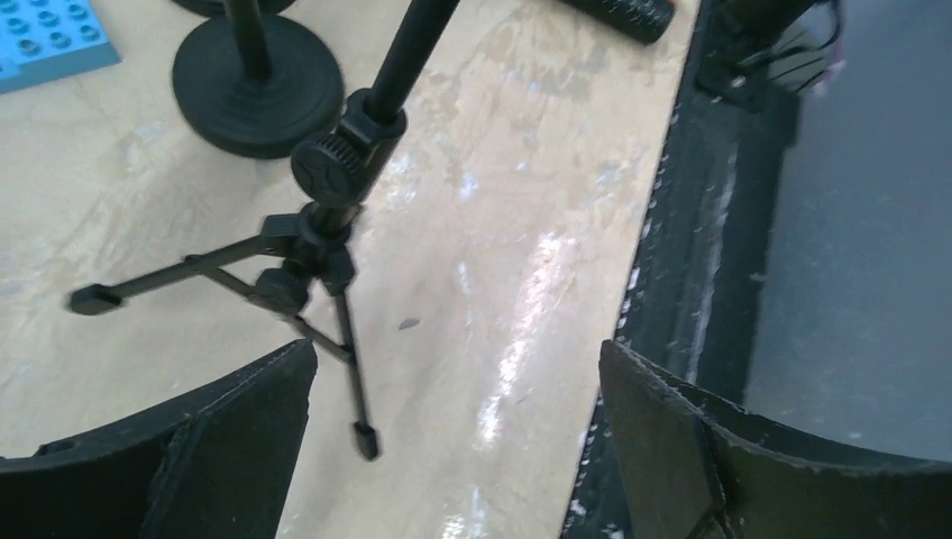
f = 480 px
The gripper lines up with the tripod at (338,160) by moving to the left.
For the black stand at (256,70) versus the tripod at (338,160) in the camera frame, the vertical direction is up.
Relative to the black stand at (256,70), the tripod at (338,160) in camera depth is closer.
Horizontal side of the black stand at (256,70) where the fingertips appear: right
